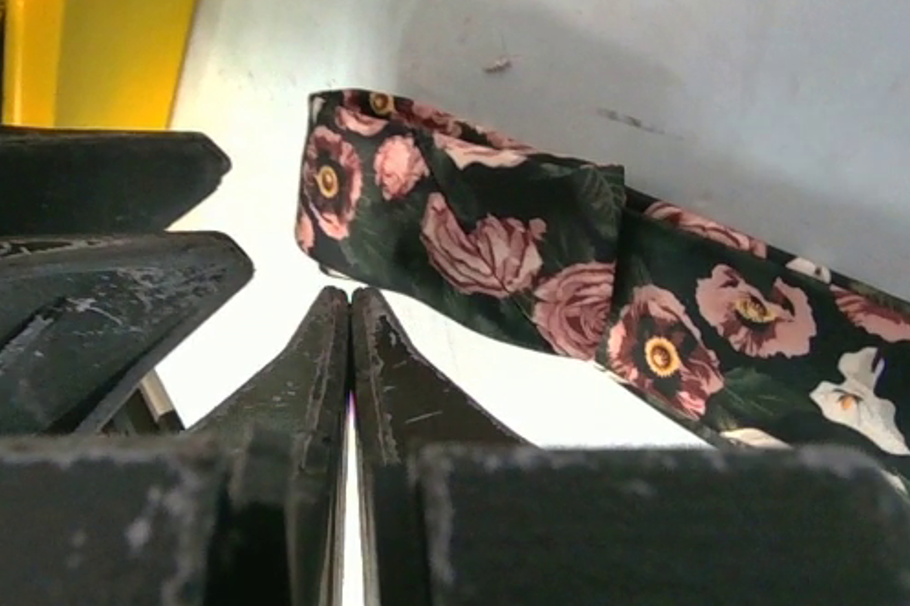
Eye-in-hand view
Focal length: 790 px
Query: Scanning sideways across the image, starting from which edge, right or left, would the black rose-printed fabric necktie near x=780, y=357 turn up sooner?
Result: right
Query: From the camera's view, which side of the gripper is the black rose-printed fabric necktie on, right or left?
Result: right
